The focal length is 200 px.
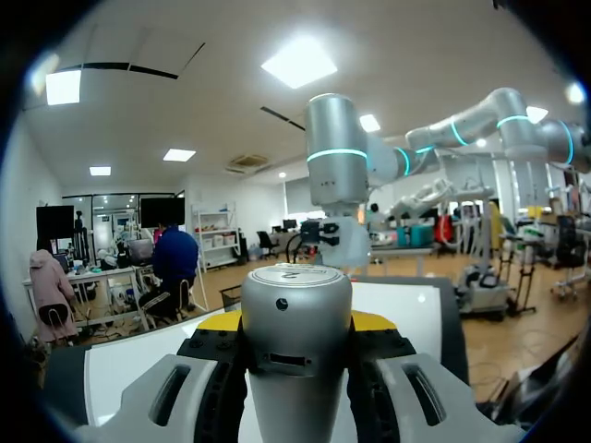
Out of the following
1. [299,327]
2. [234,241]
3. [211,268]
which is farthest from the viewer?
[234,241]

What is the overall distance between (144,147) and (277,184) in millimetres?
4484

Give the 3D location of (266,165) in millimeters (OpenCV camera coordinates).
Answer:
(-892, -1662, 4939)

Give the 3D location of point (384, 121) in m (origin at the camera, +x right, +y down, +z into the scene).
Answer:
(1.456, -1.851, 2.786)

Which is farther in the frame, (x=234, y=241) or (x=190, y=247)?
(x=234, y=241)

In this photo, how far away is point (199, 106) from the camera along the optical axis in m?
1.949

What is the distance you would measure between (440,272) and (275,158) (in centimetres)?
424.0

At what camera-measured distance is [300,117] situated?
2.681 metres

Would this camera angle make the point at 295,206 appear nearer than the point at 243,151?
No

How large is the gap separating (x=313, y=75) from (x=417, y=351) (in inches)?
92.12

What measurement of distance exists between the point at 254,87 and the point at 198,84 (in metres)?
0.673

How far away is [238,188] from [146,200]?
381.3 cm

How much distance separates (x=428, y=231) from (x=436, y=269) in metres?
1.792

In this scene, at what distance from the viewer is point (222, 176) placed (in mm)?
5135

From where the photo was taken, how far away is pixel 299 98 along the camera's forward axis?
2.150 metres

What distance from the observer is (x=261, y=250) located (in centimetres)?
581.9

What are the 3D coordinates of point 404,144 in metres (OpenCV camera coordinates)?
(2.283, -1.836, 3.548)

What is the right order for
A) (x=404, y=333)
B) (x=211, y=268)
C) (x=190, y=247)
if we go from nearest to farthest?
(x=404, y=333), (x=190, y=247), (x=211, y=268)

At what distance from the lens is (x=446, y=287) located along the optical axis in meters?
0.508

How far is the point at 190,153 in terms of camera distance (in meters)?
3.304

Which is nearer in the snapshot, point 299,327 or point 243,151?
point 299,327

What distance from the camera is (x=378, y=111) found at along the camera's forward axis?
2.478 meters

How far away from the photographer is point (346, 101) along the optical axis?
0.264 meters
